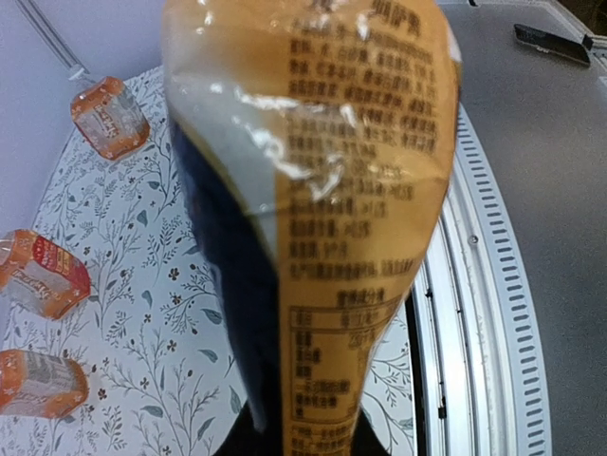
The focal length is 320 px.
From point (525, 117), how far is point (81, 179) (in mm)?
798

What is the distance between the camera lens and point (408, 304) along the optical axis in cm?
30.9

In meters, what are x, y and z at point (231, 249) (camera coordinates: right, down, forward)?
(-0.010, 0.004, 0.045)

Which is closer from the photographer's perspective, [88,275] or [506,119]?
[506,119]

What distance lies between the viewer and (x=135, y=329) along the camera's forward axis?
36.6cm

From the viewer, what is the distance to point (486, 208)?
33.2cm

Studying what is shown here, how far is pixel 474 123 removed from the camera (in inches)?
15.42

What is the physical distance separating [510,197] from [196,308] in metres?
0.397

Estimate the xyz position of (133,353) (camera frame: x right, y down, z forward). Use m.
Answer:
(-0.212, 0.164, 0.350)

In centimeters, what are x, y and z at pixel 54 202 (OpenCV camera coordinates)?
(-51.9, -4.4, 54.7)

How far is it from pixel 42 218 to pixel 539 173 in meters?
0.878

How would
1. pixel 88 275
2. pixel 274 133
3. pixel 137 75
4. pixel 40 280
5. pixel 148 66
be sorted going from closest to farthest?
pixel 274 133 → pixel 40 280 → pixel 88 275 → pixel 137 75 → pixel 148 66

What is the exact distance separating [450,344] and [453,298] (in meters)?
0.047

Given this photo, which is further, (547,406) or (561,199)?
(561,199)

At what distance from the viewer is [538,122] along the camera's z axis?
367mm

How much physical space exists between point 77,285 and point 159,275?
135mm

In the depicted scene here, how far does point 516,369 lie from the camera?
0.246 meters

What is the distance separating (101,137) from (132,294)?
0.301 metres

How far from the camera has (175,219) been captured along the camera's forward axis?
433 mm

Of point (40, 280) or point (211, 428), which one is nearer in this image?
point (211, 428)

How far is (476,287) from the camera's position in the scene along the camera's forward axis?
29.6cm

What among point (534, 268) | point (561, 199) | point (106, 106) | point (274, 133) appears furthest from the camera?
point (106, 106)

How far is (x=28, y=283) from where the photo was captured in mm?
330
